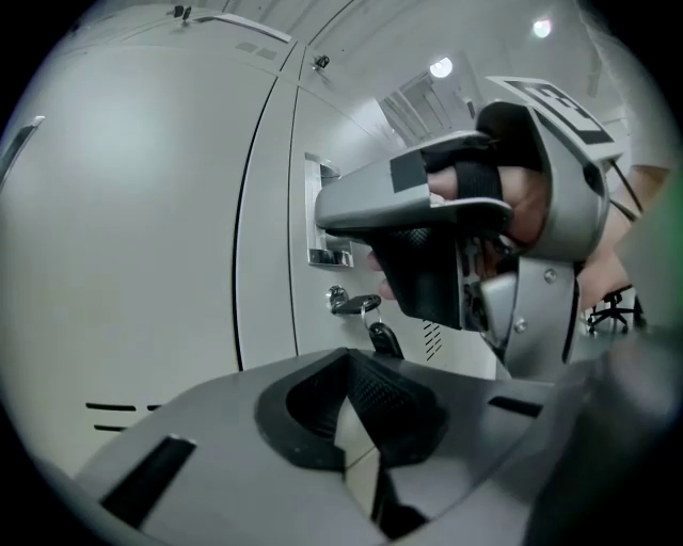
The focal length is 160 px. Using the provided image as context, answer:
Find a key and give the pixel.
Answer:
(356, 304)

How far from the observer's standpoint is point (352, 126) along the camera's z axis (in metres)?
0.21

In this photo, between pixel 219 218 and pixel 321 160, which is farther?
pixel 321 160

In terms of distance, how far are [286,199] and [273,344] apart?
95 mm

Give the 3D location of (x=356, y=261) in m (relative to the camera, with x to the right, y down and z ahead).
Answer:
(0.011, -0.009, 0.139)

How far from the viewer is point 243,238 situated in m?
0.08

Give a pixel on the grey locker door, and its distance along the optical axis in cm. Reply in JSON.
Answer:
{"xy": [330, 123], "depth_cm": 16.5}

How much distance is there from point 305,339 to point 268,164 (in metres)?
0.12

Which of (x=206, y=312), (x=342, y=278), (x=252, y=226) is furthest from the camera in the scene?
(x=342, y=278)

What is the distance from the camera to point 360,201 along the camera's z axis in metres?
0.09

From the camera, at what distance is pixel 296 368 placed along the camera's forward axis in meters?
0.06

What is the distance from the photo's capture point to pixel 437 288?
10.6cm

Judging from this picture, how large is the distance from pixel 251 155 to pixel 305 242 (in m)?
0.07

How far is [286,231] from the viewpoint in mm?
100

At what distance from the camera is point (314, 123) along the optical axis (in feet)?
0.47

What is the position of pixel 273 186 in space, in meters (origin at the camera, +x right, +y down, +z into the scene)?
(-0.049, -0.060, 0.099)

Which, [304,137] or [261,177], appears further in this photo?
[304,137]

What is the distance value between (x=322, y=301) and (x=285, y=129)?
0.513 feet

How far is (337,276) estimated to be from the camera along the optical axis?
0.399 feet
